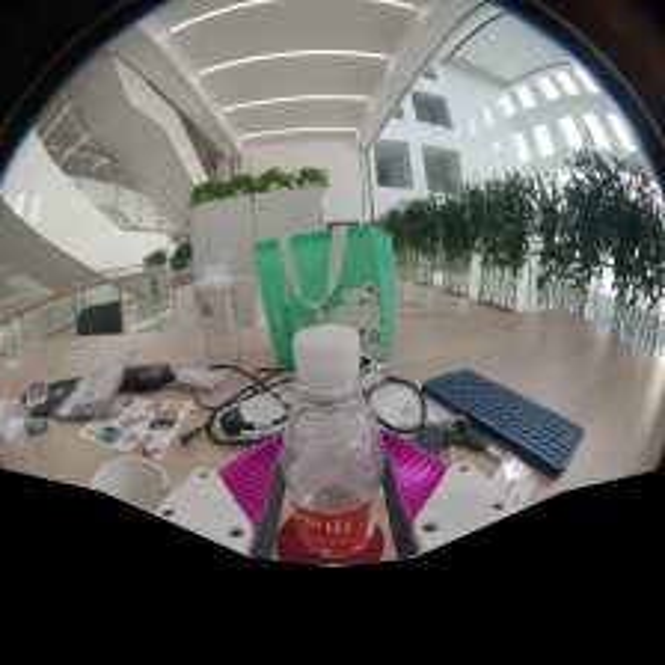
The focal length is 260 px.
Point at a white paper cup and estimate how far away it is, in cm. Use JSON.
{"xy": [141, 482], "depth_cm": 18.9}
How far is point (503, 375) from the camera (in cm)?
41.6
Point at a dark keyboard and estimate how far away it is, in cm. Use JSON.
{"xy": [541, 437], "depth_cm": 21.6}
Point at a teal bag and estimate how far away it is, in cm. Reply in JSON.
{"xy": [342, 274], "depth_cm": 44.6}
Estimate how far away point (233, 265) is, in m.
2.619
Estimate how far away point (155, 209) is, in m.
4.209
